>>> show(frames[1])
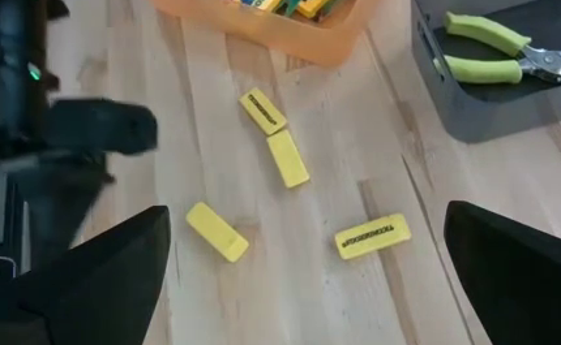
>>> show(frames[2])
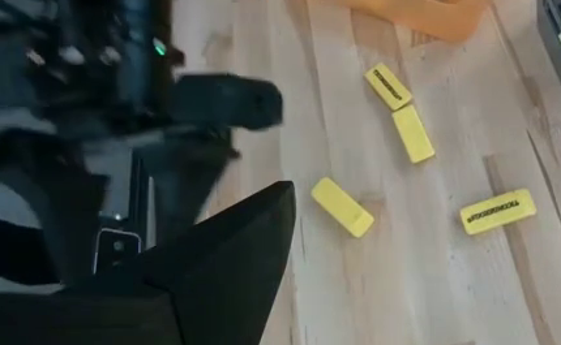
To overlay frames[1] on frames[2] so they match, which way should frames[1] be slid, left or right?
right

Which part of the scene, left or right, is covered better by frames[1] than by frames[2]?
right

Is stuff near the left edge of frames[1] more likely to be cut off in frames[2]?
no

